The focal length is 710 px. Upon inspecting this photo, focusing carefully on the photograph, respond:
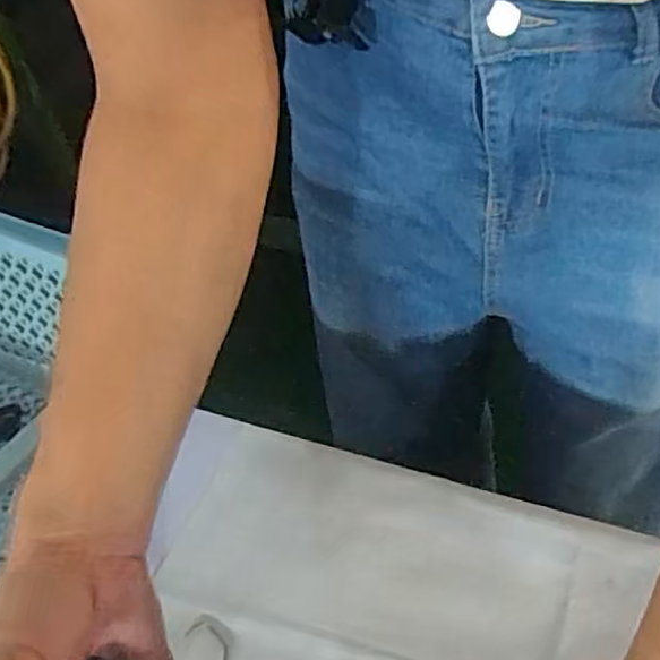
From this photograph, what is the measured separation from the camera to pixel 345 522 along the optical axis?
41.2 centimetres

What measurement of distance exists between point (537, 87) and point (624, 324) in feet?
0.55

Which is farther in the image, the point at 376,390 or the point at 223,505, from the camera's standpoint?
the point at 376,390

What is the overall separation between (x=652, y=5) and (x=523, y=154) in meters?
0.10

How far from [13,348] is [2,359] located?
21mm

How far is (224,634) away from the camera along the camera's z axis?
1.224 feet

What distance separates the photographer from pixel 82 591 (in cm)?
28.2

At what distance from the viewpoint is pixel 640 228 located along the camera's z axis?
0.43m

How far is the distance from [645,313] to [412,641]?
0.25 meters

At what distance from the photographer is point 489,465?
563 mm

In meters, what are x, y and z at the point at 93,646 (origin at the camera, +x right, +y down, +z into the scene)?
(-0.097, 0.131, 0.288)

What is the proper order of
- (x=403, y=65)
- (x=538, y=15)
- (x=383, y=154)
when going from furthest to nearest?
(x=383, y=154) > (x=403, y=65) > (x=538, y=15)

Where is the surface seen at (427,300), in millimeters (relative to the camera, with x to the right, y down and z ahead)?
(74, -20, 530)

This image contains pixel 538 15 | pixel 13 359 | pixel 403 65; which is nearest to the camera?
pixel 538 15

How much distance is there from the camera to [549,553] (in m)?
0.38

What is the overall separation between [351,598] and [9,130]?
1519 millimetres

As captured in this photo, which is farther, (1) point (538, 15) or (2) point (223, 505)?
(2) point (223, 505)

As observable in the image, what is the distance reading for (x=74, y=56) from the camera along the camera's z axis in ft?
5.49

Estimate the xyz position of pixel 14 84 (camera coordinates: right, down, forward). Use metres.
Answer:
(-0.654, -0.505, 1.612)

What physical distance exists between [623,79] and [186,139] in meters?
0.24

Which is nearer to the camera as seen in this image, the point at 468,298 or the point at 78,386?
the point at 78,386

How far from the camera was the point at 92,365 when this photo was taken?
1.030ft

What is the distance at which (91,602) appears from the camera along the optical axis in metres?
0.28
